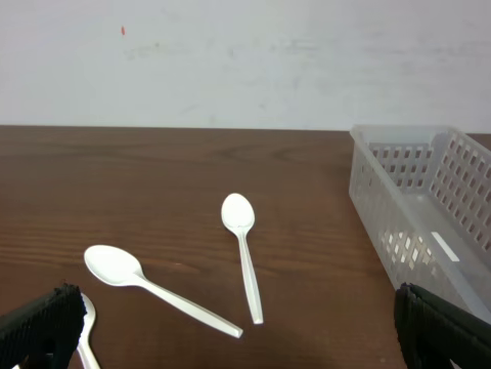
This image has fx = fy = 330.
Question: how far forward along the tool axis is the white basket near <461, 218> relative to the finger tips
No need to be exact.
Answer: around 25 centimetres

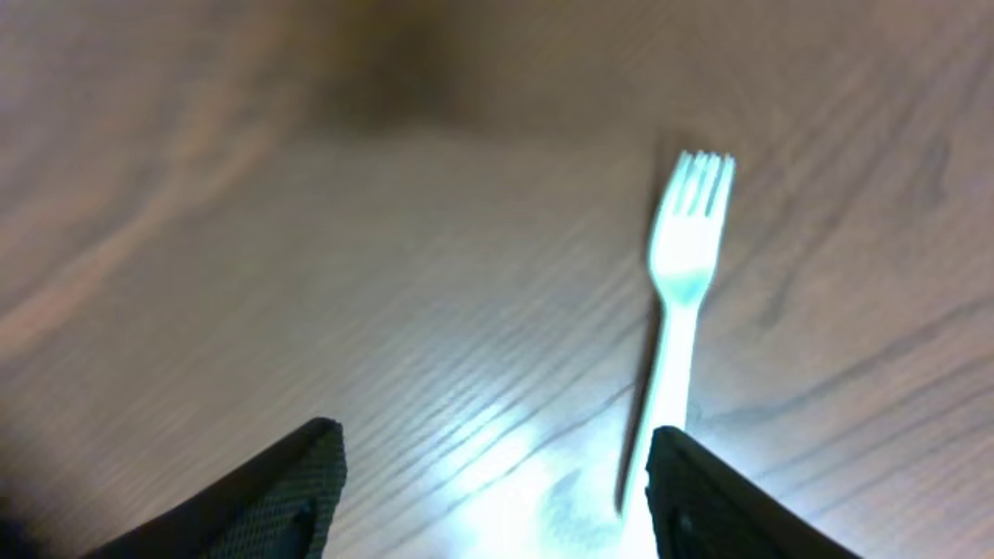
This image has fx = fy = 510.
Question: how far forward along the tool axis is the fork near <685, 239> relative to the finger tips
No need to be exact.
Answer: around 11 centimetres

